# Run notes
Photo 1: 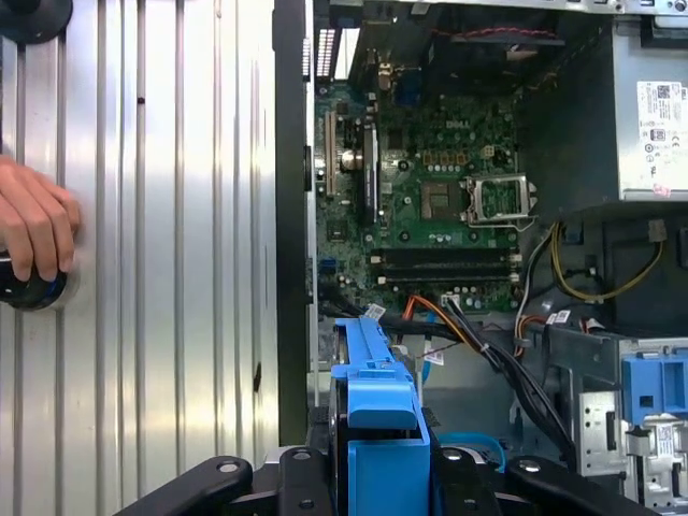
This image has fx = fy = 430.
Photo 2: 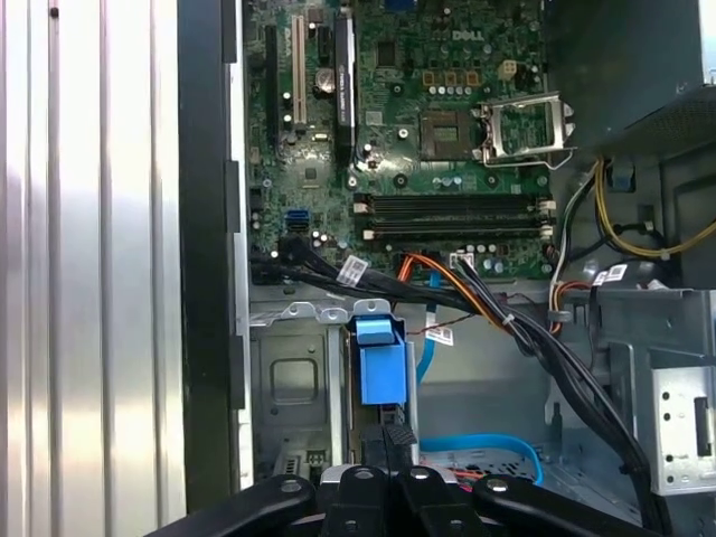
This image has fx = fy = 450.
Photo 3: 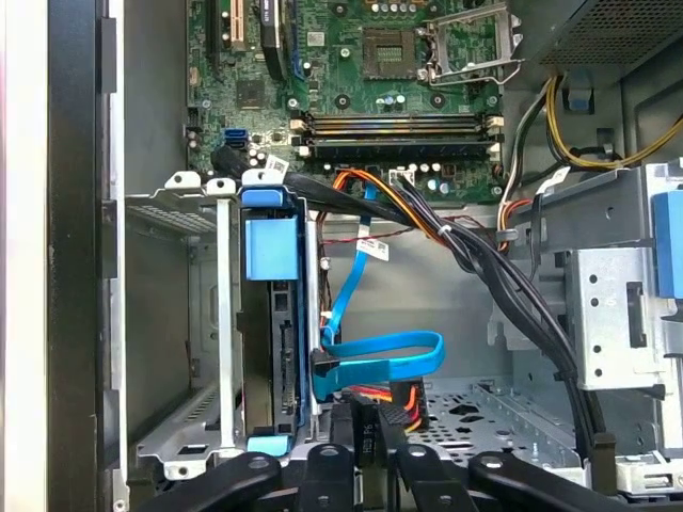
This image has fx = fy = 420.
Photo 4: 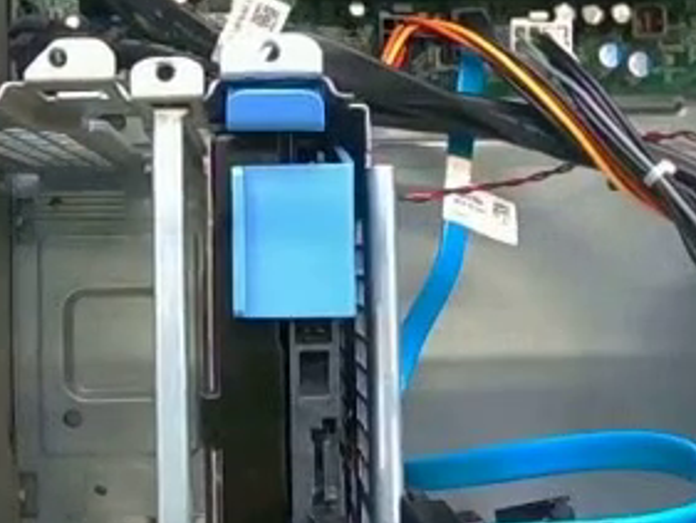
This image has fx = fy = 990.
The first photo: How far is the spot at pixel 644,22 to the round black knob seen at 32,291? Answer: 22.2 inches
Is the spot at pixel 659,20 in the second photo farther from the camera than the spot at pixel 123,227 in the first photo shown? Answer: No
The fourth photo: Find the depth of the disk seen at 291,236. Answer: 6.5 inches
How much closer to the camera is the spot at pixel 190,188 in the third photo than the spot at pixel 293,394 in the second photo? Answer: 6.7 inches
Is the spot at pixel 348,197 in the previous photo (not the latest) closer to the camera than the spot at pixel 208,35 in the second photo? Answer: No
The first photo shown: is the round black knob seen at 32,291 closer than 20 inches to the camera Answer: Yes
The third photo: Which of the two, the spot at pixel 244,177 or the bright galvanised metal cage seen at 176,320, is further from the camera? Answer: The bright galvanised metal cage seen at 176,320
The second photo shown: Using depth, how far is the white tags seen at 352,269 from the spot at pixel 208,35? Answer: 5.8 inches
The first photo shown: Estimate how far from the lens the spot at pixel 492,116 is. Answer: 18.2 inches
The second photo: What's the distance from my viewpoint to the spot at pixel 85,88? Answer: 14.0 inches
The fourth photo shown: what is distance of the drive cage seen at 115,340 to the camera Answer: 12.5 inches
